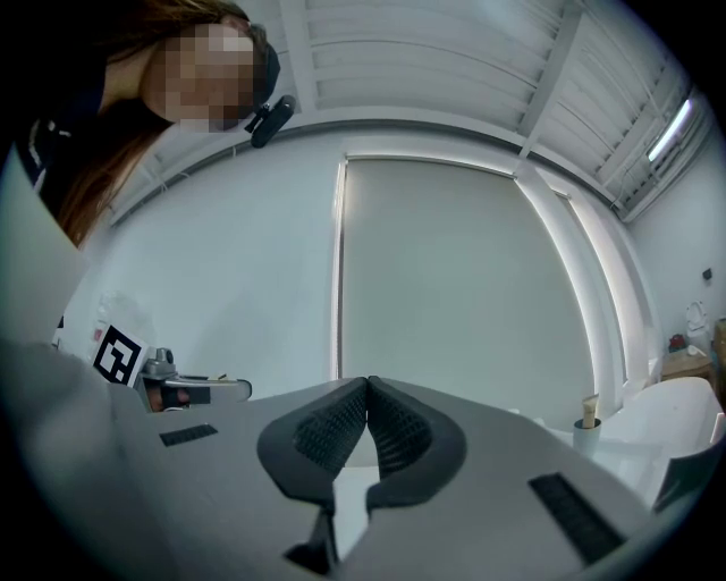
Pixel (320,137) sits 110.1 cm from the camera.
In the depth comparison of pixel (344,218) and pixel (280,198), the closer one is pixel (280,198).
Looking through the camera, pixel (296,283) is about 58.1 cm away.
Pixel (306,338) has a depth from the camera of 50.6 cm.
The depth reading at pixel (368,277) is 82.4 cm.
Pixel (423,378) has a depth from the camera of 64.7 cm.
